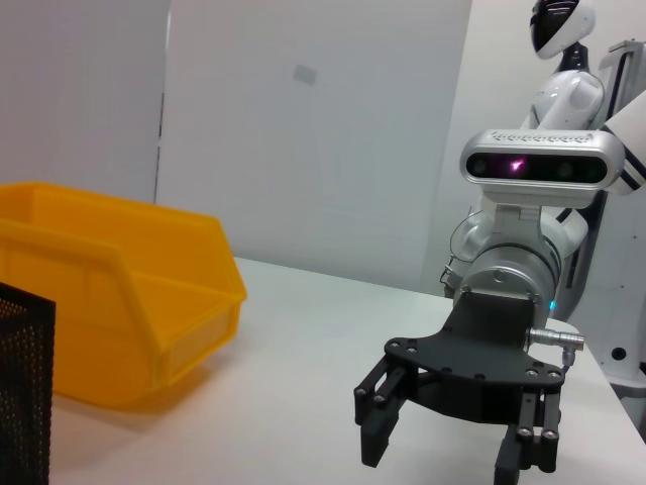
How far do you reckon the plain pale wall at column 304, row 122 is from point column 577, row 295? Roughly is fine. 1.48 meters
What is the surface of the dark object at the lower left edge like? It has a mesh-like surface covered in tiny holes.
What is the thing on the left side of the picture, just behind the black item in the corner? It is a yellow-orange plastic storage bin with an open, cut-down front.
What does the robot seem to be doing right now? Holding its empty gripper over the table
